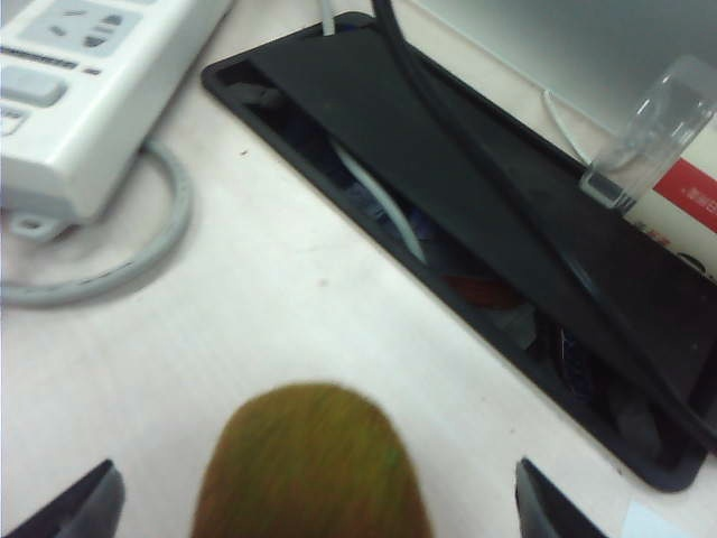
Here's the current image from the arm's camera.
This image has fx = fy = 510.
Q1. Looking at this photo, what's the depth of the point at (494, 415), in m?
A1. Around 0.176 m.

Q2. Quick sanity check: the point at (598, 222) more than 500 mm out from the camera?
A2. No.

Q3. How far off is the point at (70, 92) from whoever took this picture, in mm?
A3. Around 176 mm.

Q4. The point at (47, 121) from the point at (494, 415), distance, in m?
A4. Around 0.177 m.

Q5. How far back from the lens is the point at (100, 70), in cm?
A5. Around 18.5 cm.

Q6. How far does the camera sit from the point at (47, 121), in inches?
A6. Around 6.5 in.

